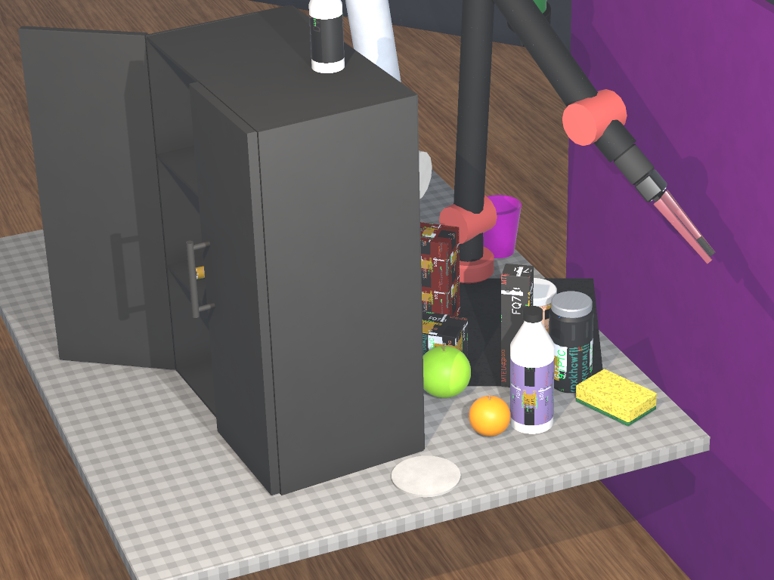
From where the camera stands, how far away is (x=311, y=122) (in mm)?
2618

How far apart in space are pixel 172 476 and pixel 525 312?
1.909 feet

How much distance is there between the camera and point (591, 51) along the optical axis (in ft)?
12.64

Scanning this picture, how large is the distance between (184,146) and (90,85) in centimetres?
17.1

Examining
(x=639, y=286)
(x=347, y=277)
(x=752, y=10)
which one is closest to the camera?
(x=347, y=277)

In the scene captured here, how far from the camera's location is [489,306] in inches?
131.63

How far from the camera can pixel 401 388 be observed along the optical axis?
2889mm

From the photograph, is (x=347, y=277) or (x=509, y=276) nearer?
(x=347, y=277)

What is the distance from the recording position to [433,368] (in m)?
3.05

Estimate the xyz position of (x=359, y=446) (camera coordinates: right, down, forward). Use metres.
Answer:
(-0.041, 0.233, 2.898)

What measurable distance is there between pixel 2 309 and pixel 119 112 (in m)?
0.57

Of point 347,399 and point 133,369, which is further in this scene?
point 133,369

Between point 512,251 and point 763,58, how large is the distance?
0.57 m

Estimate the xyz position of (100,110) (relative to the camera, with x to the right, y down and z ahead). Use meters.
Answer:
(-0.437, -0.274, 2.979)

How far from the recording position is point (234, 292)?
109.67 inches

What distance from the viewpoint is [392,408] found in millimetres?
2898

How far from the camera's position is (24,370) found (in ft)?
15.47
